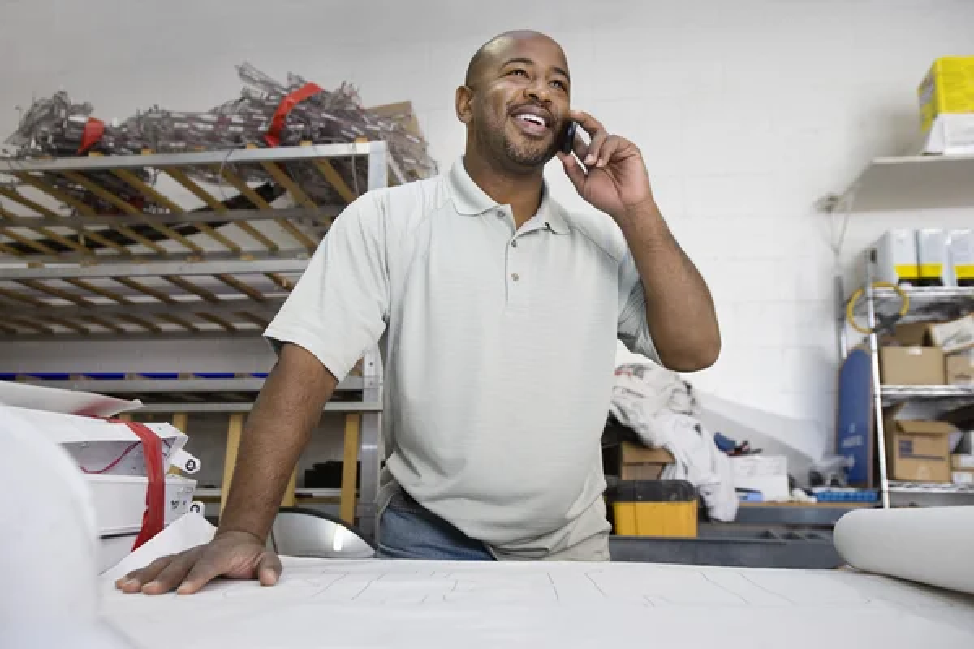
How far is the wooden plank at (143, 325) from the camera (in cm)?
389.6
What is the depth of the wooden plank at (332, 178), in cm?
292.9
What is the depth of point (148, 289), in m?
3.41
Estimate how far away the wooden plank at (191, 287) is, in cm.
332.5
